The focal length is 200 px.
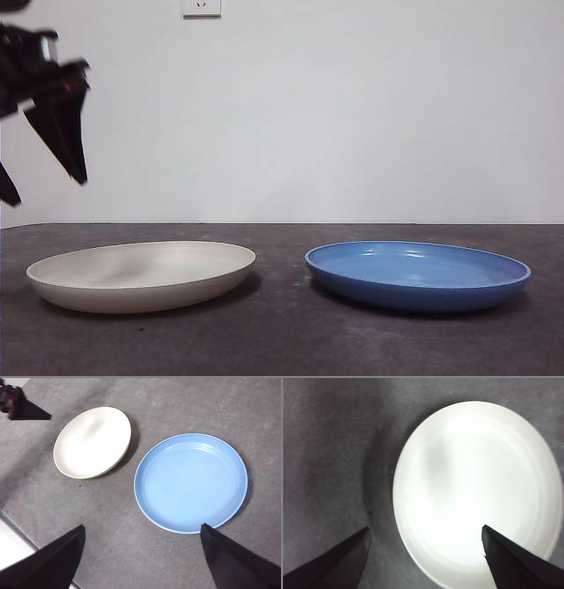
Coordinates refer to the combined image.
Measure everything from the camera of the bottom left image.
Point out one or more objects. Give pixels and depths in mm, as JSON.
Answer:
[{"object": "blue plate", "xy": [191, 482], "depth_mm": 381}]

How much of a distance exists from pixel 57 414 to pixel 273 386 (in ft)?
1.79

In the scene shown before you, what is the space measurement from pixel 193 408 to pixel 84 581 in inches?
16.57

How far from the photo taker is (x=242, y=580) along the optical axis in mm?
80

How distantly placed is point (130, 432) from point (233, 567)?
434mm

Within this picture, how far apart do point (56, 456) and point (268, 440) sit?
452mm

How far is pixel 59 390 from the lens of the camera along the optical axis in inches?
25.26

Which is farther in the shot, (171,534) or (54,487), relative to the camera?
(54,487)

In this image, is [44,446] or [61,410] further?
[61,410]

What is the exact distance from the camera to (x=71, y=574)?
0.10m

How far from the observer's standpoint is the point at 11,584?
6.7 cm

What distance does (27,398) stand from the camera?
676 millimetres

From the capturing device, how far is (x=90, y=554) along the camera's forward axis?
1.269 ft

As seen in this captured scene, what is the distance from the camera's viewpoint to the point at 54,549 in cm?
9.1

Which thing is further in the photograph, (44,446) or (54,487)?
(44,446)

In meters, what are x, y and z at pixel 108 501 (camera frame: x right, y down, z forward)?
(-0.066, 0.038, 0.423)

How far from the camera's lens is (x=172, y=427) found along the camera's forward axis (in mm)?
454

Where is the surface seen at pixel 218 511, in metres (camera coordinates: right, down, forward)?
(0.133, 0.047, 0.344)
